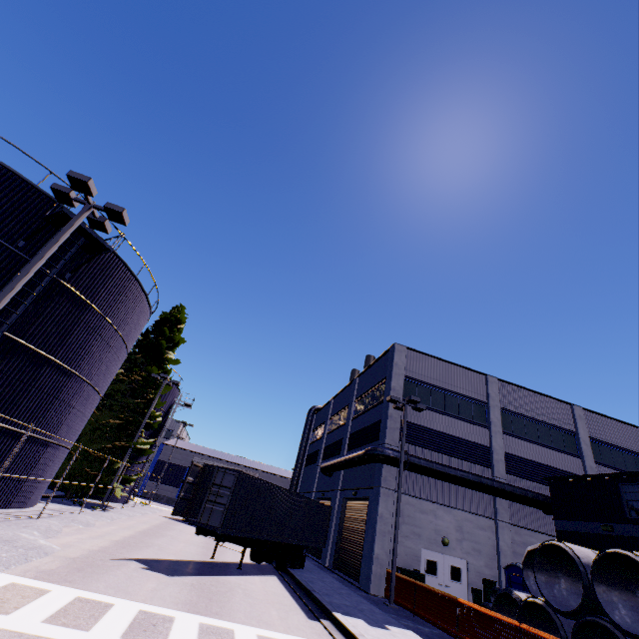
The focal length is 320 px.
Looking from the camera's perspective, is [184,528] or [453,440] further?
[184,528]

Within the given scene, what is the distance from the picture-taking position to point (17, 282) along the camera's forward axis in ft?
30.5

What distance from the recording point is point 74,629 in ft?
19.0

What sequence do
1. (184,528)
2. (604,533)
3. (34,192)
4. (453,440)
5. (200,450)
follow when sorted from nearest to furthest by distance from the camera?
(34,192), (604,533), (453,440), (184,528), (200,450)

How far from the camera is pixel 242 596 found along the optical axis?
1067 cm

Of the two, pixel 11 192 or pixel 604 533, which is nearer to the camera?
pixel 11 192

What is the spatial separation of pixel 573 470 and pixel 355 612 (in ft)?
70.2

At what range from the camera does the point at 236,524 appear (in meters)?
14.0

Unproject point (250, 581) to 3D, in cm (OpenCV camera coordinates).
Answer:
(-286, 1079, 1315)

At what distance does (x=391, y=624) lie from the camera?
35.7 feet

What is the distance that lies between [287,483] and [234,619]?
5714cm

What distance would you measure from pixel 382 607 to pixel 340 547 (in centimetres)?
952

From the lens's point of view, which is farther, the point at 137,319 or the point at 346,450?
the point at 346,450

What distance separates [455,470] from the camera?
19594 millimetres

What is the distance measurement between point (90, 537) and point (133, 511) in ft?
54.6

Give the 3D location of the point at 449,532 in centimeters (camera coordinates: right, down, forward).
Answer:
(782, 1279, 1917)

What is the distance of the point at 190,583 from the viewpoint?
10.6 meters

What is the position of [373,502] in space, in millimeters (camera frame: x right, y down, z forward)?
(3276, 11030, 19234)

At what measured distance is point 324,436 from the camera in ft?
117

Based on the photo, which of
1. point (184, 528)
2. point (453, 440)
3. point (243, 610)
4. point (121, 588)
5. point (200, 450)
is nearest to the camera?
point (121, 588)

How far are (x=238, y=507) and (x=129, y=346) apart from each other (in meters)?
13.1

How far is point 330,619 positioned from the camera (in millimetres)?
10273

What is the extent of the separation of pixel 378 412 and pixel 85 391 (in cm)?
1838
